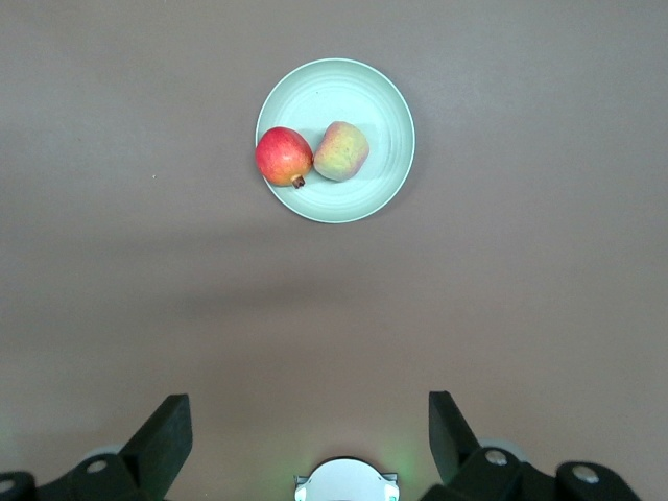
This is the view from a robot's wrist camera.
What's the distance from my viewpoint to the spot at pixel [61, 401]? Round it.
72 cm.
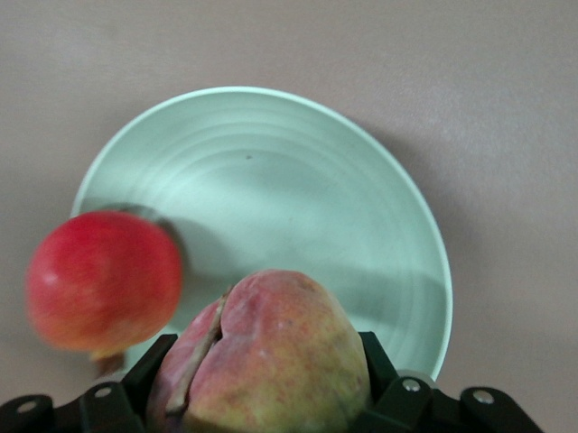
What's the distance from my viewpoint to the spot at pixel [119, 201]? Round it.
22 cm.
